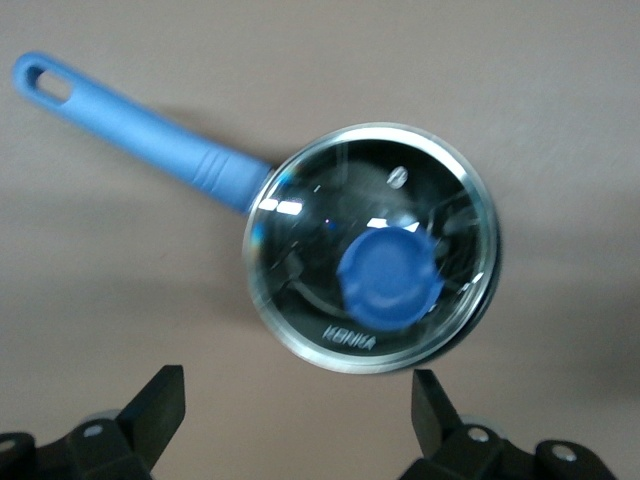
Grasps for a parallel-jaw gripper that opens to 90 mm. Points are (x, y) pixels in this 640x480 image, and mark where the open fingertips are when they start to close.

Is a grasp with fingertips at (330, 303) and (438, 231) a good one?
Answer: Yes

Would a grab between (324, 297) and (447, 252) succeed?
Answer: Yes

